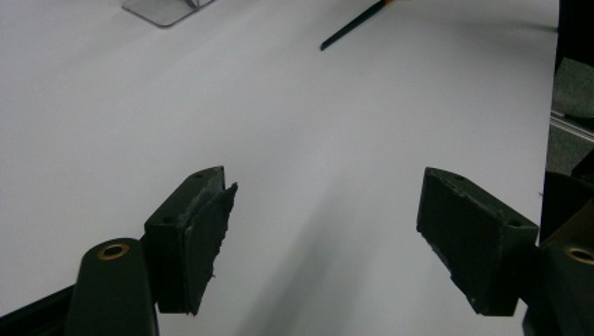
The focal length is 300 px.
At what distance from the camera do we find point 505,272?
69mm

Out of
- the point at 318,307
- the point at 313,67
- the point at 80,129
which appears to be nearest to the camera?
the point at 318,307

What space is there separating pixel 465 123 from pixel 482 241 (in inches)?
7.53

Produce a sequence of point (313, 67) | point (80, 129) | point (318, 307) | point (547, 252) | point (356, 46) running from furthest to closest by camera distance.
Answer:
point (356, 46) > point (313, 67) > point (80, 129) > point (318, 307) > point (547, 252)

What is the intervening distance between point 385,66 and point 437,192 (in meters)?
0.20

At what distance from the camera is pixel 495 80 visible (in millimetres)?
269

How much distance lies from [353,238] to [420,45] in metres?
0.21

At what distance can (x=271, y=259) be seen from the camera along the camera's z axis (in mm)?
164

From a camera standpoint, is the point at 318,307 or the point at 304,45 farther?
the point at 304,45

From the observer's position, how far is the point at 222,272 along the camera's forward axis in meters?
0.16

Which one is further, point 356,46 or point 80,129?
point 356,46

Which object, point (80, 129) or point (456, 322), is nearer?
point (456, 322)

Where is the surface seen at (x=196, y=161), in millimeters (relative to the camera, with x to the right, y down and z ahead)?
(-63, -4, 193)

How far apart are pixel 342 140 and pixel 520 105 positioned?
0.17 m

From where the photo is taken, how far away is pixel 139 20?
0.878ft

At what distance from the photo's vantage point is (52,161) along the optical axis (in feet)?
0.60

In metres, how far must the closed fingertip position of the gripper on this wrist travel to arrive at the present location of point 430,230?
0.04

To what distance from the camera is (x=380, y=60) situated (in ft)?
0.88

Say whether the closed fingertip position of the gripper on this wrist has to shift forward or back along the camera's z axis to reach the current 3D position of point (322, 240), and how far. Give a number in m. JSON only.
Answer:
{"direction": "forward", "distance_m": 0.060}

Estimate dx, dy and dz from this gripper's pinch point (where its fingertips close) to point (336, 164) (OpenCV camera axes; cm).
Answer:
(1.7, -0.9, 9.0)

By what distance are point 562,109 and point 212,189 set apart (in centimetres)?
165.6

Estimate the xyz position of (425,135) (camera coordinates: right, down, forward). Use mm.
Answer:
(96, -24, 225)

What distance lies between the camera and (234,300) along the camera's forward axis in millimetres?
151

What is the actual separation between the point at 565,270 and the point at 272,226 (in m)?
0.13

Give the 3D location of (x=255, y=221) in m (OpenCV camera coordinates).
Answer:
(-0.023, 0.031, 0.175)

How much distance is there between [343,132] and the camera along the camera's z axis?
0.716ft

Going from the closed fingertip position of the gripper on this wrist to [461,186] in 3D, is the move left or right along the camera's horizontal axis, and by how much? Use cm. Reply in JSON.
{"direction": "right", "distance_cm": 3.6}
